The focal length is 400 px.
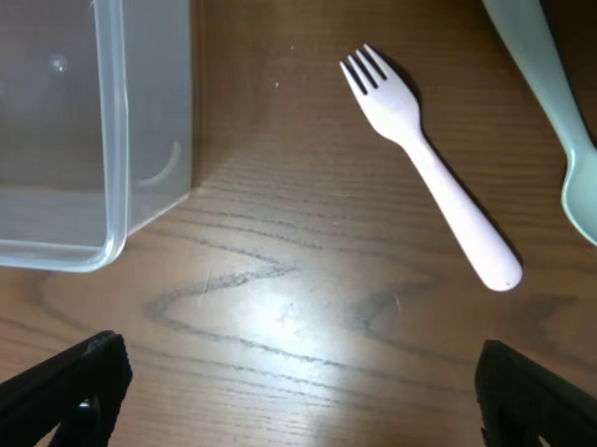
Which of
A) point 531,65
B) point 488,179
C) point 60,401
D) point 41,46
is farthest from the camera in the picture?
point 41,46

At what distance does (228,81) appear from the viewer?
0.764 ft

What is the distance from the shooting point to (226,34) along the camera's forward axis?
0.744ft

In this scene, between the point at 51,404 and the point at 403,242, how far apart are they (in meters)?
0.20

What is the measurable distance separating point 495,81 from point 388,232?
0.10m

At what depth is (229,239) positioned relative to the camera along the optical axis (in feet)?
0.84

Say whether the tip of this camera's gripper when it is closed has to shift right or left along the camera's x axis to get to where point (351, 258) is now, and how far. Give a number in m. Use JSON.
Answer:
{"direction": "right", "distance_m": 0.033}

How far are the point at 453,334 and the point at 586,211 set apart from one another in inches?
3.96

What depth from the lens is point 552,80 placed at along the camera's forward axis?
0.20 m

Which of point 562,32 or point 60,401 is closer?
point 60,401

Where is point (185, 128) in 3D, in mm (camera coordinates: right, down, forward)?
(-68, -58, 243)

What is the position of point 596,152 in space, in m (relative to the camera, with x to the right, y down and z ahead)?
(0.152, -0.036, 0.204)

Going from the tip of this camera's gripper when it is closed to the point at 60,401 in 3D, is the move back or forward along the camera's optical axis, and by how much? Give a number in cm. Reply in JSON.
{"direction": "back", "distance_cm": 2.4}

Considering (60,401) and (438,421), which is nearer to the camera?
(60,401)

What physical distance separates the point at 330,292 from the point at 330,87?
123 mm

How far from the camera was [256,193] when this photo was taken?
0.25m

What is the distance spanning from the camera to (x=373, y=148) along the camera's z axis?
229mm

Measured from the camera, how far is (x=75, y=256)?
0.15m

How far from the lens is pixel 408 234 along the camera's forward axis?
238 millimetres

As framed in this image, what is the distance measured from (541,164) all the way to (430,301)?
0.10 m

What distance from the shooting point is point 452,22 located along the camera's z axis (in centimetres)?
20.7

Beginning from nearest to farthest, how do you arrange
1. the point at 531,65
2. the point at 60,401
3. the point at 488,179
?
the point at 60,401 < the point at 531,65 < the point at 488,179

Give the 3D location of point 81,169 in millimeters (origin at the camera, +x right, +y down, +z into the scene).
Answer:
(-141, -35, 261)

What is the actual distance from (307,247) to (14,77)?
215mm

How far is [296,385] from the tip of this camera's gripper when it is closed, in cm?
19.5

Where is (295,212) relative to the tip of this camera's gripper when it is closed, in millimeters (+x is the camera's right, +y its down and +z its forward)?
(-1, -41, 151)
